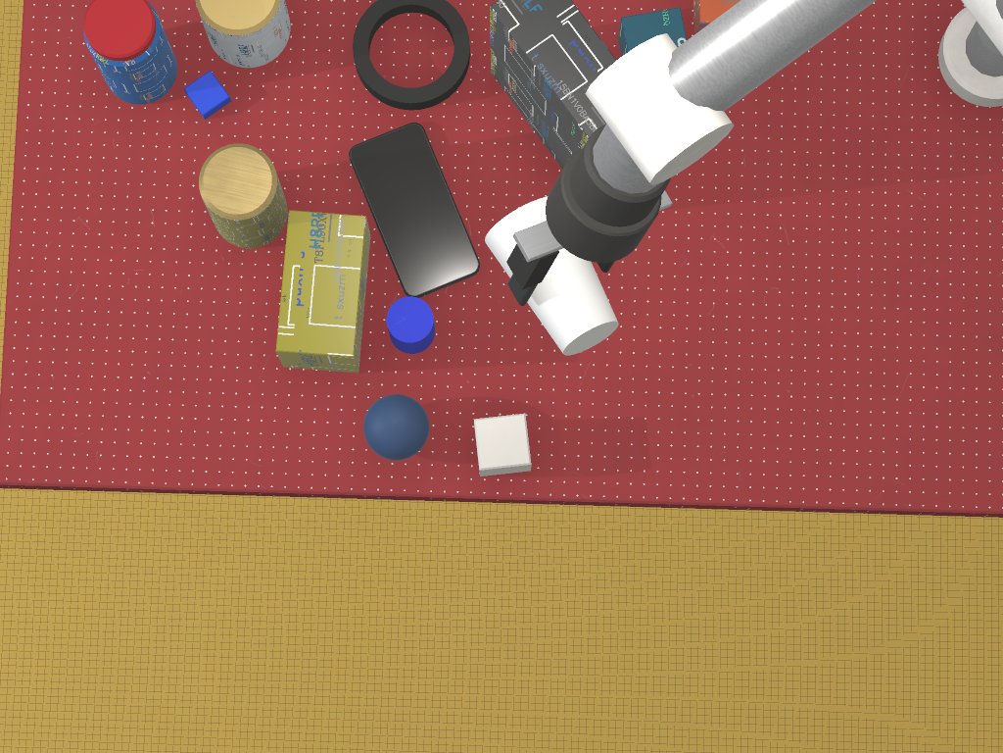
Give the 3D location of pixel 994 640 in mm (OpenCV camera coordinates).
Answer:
(550, 294, 3129)

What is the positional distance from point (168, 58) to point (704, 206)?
486 millimetres

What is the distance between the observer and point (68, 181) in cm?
247.8

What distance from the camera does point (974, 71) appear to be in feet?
8.06

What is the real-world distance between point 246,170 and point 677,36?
1.289ft

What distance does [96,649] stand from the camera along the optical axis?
312.9cm

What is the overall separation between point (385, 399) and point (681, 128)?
0.63 m

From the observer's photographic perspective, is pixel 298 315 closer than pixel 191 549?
Yes

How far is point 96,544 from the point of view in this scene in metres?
3.15

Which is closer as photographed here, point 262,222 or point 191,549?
point 262,222

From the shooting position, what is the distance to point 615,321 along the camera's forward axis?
6.806 feet

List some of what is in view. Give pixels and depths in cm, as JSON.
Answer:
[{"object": "box", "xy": [323, 291], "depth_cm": 237.8}, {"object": "block", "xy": [208, 94], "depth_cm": 247.4}]

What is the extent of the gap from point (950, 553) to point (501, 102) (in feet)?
3.08

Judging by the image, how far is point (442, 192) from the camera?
8.096 ft

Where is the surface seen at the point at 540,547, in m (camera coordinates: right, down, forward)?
(0.043, 0.192, 3.147)

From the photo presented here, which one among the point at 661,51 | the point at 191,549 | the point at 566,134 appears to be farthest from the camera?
the point at 191,549

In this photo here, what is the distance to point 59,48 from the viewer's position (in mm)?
2498

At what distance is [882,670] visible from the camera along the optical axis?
3.12m
